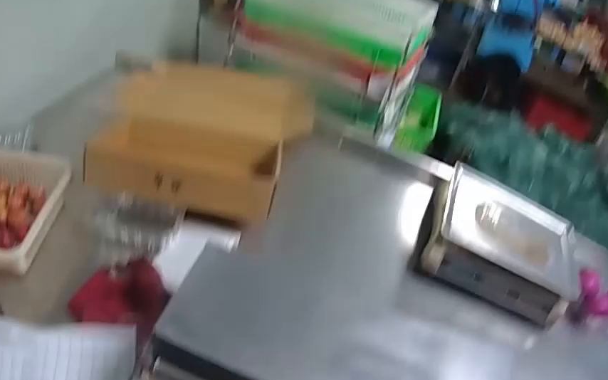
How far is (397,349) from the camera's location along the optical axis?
0.560 meters

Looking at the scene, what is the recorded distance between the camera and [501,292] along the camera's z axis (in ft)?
2.665

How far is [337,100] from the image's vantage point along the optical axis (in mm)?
1451

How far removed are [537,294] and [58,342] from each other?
0.902 meters

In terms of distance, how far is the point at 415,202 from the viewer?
1091 mm

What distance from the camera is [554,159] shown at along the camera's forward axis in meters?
2.219

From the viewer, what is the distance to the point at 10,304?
1.969 ft

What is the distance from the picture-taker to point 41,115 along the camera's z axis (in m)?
1.015

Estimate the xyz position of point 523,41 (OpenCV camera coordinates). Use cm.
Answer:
(175.3, -124.7, 308.1)

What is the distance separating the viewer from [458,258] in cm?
82.5

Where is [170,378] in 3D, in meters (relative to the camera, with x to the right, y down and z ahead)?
(-0.158, 0.217, 0.460)

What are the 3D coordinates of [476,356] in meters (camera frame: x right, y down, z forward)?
(0.251, 0.236, 0.565)

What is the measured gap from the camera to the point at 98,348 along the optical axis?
0.597m
